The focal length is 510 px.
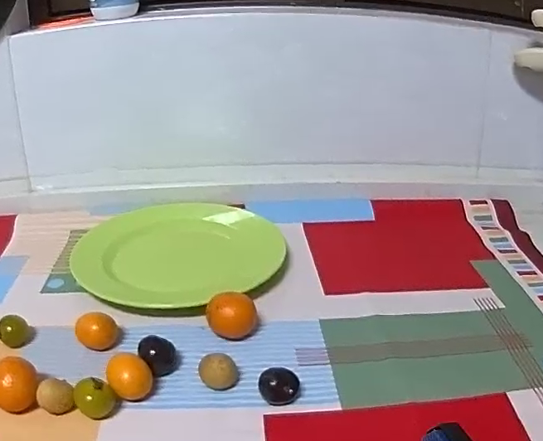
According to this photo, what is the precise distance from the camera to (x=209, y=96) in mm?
586

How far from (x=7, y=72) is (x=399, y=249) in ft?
1.656

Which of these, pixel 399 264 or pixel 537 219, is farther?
pixel 537 219

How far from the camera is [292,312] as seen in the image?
0.445 metres

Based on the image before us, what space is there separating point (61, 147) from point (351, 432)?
1.565 ft

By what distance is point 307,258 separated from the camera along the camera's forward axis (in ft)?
1.752

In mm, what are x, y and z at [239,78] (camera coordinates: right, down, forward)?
(-34, -166, 580)

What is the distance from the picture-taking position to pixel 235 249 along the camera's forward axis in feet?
1.751

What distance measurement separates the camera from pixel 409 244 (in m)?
0.564

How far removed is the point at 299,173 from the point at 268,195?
47 mm

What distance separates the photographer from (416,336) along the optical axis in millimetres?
415

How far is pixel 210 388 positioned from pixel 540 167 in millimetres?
568

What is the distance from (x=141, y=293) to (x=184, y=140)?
22.5 cm

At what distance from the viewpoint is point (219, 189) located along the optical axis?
0.620 meters

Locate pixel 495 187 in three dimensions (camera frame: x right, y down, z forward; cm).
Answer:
(30.6, -5.0, 65.0)

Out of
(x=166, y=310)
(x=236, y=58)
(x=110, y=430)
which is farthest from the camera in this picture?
(x=236, y=58)

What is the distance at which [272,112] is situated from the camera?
60.1cm

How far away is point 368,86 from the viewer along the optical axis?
0.597 metres

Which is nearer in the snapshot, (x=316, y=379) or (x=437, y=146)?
(x=316, y=379)

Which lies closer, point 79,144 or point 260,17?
point 260,17

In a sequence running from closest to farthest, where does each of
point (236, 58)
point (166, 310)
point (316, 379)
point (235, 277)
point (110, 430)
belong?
point (110, 430), point (316, 379), point (166, 310), point (235, 277), point (236, 58)

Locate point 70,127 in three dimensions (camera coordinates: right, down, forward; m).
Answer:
(-0.242, -0.118, 0.582)

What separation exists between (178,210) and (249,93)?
0.162 meters
